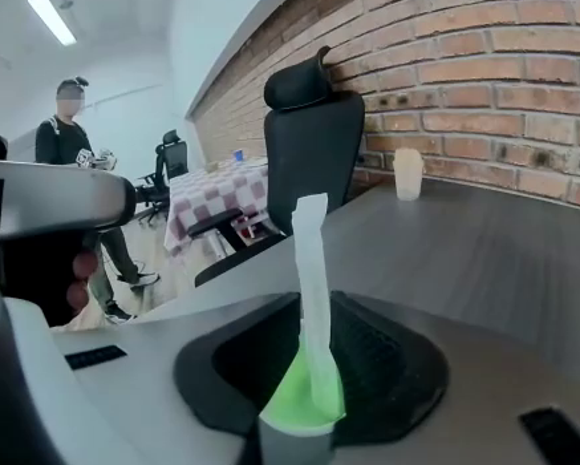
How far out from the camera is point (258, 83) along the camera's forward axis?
854 mm

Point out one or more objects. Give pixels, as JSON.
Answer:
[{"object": "brick wall", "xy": [548, 37]}, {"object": "green cup", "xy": [304, 388]}, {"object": "straw", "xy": [313, 259]}]

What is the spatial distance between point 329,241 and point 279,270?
0.095 meters

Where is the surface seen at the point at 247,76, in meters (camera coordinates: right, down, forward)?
(-0.262, -0.856, 0.904)

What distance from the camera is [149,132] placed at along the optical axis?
2.588 metres

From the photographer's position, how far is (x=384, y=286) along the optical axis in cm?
22.5

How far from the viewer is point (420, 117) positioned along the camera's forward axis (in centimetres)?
36.3

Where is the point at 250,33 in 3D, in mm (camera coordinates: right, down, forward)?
(-210, -874, 630)

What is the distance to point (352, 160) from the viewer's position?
44.1 centimetres

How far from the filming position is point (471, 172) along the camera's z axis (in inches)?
12.81

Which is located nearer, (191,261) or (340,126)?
(340,126)

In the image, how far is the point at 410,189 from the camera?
0.355 metres

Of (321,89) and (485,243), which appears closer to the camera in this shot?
(485,243)

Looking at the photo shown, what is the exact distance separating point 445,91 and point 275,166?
60.6cm

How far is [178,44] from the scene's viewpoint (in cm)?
146.2

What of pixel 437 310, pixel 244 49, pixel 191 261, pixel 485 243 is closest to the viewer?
pixel 437 310

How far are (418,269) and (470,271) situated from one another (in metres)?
0.066

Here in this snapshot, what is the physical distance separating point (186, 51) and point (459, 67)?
214.6cm
